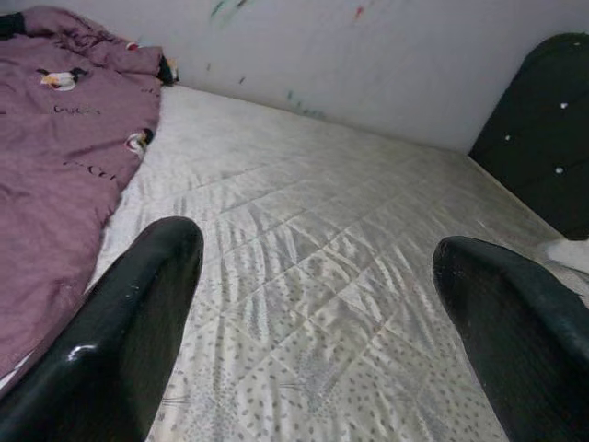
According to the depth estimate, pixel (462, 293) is 8.9 centimetres from the camera.
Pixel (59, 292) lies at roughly 47.4 centimetres from the camera.
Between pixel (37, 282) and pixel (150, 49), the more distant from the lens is pixel (150, 49).
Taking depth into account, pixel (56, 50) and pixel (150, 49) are 25.2 centimetres apart.
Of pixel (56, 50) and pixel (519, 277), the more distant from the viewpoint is pixel (56, 50).
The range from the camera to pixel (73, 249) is 54.1 centimetres.
